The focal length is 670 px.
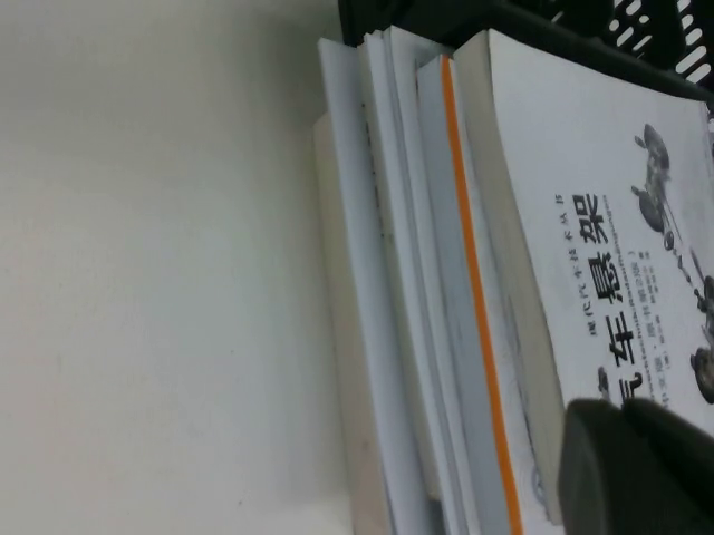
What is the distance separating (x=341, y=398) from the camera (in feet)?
0.996

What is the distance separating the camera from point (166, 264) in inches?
10.62

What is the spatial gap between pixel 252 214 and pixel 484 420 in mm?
134

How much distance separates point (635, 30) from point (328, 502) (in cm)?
37.3

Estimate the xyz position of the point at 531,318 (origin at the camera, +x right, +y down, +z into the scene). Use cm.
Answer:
(7.2, 1.7, 27.2)

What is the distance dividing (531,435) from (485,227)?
0.283ft

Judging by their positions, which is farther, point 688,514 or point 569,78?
point 569,78

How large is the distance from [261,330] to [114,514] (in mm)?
92

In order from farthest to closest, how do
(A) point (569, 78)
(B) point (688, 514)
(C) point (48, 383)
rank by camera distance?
(A) point (569, 78) > (C) point (48, 383) > (B) point (688, 514)

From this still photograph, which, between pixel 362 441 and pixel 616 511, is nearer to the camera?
pixel 616 511

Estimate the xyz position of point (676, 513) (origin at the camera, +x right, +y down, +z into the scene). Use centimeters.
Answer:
(3.5, 2.6, 7.4)

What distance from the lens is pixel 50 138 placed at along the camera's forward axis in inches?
9.97

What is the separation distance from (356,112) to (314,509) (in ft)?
0.565

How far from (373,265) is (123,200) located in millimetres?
104

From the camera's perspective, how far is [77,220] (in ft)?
0.825

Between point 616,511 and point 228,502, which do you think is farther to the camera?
point 228,502

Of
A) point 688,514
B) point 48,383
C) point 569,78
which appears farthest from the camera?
point 569,78

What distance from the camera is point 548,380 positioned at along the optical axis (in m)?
0.268

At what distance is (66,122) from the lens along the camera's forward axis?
0.849ft

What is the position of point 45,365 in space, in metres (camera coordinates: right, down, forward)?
(-0.105, 0.030, 0.232)

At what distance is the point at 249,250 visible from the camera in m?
0.296

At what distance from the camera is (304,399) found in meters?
0.295

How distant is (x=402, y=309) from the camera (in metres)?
0.278
